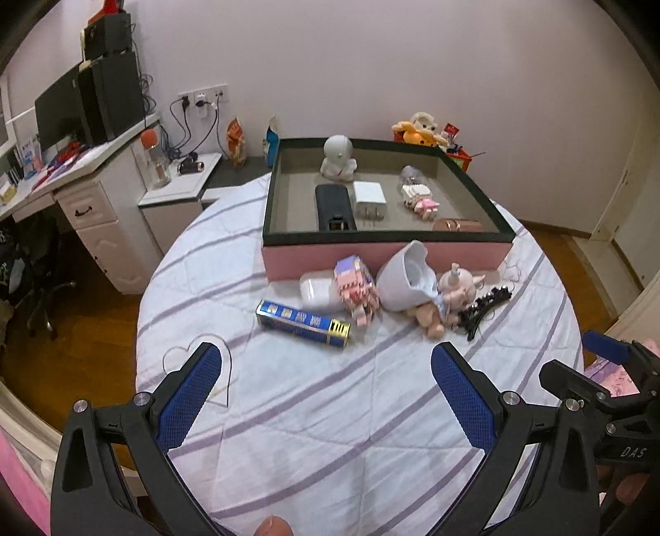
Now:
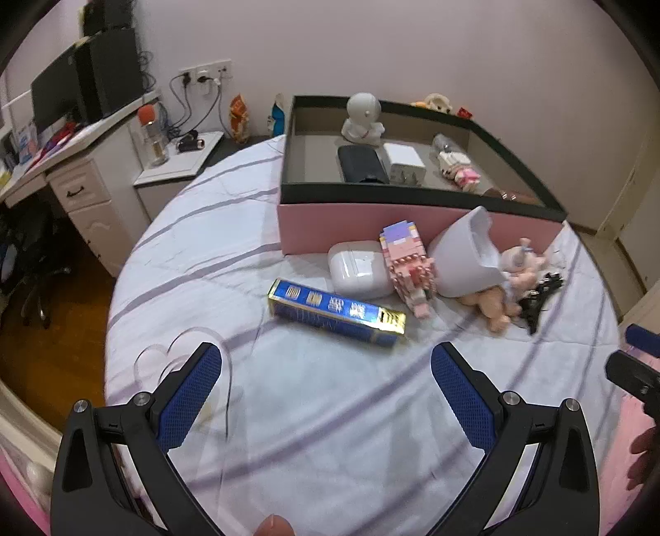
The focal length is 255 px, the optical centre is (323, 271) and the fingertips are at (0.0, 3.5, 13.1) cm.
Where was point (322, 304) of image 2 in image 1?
[292, 317]
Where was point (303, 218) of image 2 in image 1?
[281, 256]
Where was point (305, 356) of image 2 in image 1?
[281, 352]
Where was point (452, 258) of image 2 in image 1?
[391, 282]
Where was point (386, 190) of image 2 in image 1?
[340, 235]
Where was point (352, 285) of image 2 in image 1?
[314, 303]
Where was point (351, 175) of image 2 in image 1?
[322, 214]
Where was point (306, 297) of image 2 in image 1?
[281, 312]
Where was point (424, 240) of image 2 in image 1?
[371, 269]
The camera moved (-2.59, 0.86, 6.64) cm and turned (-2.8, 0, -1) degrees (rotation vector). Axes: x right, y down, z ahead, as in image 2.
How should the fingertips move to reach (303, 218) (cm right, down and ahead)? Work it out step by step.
Match in image 1: (281, 256)
Lens distortion: small
With the camera's turn undone = (281, 256) rotated by (2.8, 0, 1) degrees = (281, 243)
Disparity in y = 243 - 218 = 25 px
Pixels from centre = 243 - 271 = -28 px
Depth = (focal length * move down - pixels from centre * move ahead) / disparity = (255 * 0.86 - (-28) * 6.64) / 25 = (219.3 - (-185.92)) / 25 = 405.22 / 25 = 16.2 cm
Right of the camera = (x - centre x) * depth / focal length = (303 - 323) * 16.2 / 255 = -1.3 cm
Down from the camera = (y - centre y) * depth / focal length = (218 - 271) * 16.2 / 255 = -3.4 cm
Offset = (right, down, depth) - fingertips = (-1.3, -3.4, 16.2) - (0.0, 3.5, 13.1) = (-1.3, -6.9, 3.1) cm
Would the fingertips close on that exact spot? no
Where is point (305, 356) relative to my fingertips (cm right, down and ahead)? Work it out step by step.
Match in image 1: (281, 352)
Lens distortion: too large to triangulate
Depth ~ 13.8 cm
Right of the camera ~ -1.0 cm
Down from the camera ~ 4.8 cm
Offset = (right, down, depth) - fingertips = (-1.0, 4.8, 13.8) - (0.0, 3.5, 13.1) = (-1.0, 1.3, 0.7) cm
Would the fingertips close on that exact spot? maybe
